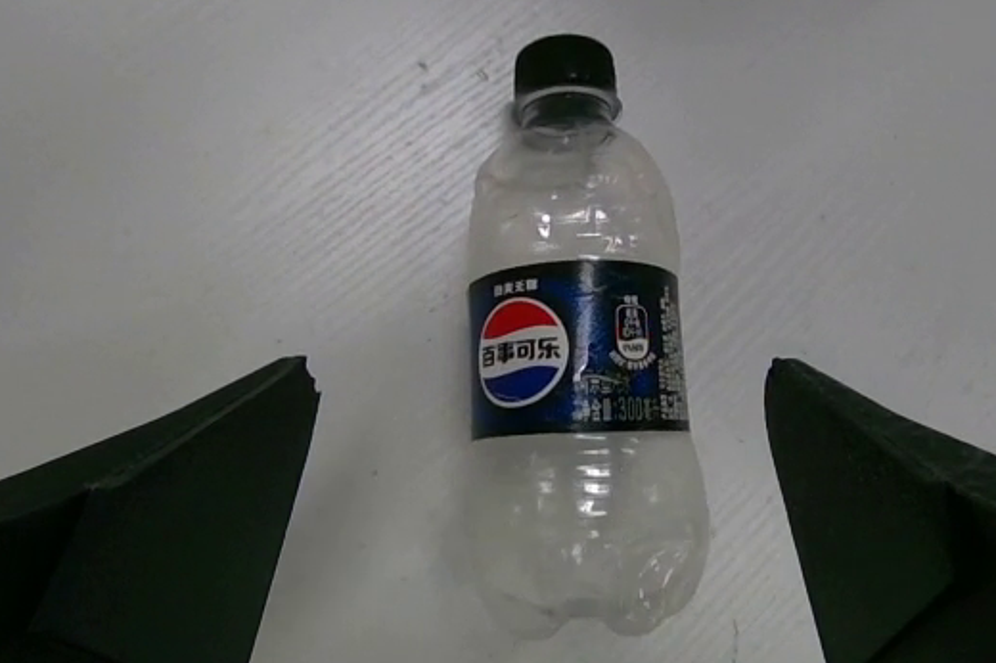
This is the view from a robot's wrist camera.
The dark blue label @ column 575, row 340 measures 0.051 m across.
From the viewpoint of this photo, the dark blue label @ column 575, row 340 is 0.173 m away.
